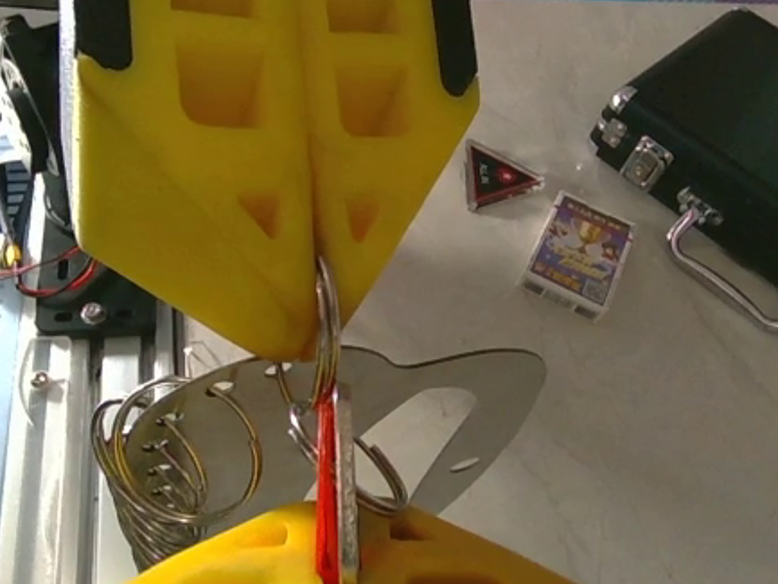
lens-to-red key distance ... 7.8 centimeters
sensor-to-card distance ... 49.0 centimeters
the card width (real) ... 5.7 centimeters
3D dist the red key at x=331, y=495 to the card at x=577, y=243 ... 44.9 centimeters
